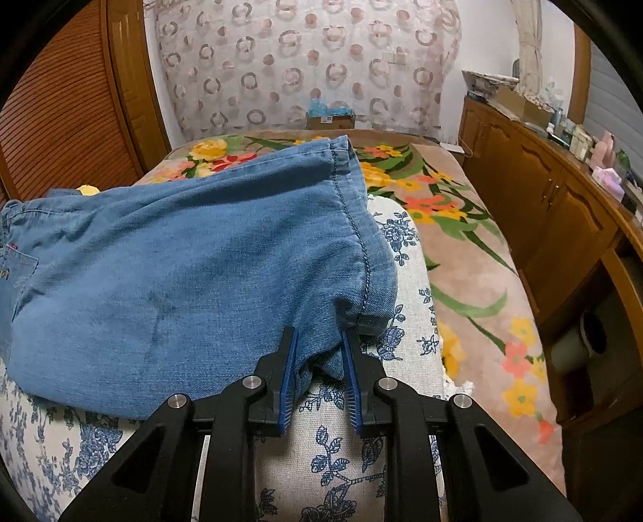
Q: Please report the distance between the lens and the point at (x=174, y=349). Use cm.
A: 12.4 centimetres.
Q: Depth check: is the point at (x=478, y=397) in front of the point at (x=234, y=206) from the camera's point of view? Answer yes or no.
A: No.
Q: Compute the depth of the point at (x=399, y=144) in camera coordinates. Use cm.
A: 101.8 centimetres.
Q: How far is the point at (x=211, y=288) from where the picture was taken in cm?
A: 14.9 centimetres.
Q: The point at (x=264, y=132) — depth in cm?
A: 115.2 centimetres.
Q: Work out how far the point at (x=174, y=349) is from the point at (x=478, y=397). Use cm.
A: 42.5 centimetres.
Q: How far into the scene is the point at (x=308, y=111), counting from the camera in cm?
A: 152.8 centimetres.
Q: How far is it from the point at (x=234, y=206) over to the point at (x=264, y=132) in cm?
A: 121.5 centimetres.
